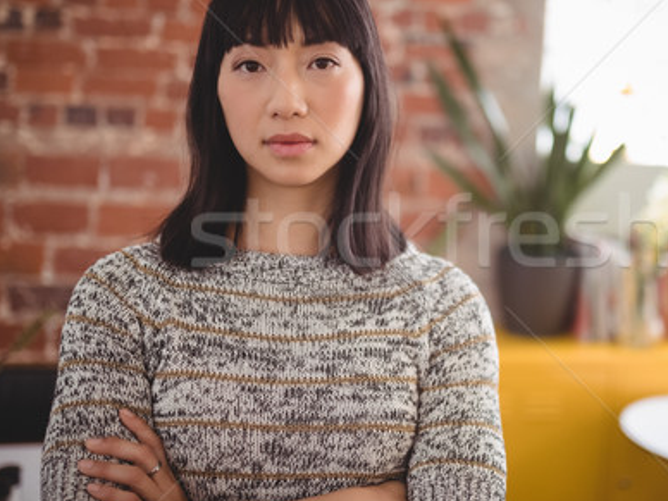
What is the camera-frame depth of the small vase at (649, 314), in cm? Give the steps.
Edge pixels: (632, 274), (637, 345)
True size across the line of sight ≈ 21.4 cm
Size in the image = √((637 − 632)² + (345 − 274)²) = 71 px
Focal length ≈ 720 px
Depth = focal length × true size / size in the image = 720 × 21.4 / 71 = 217.0 cm
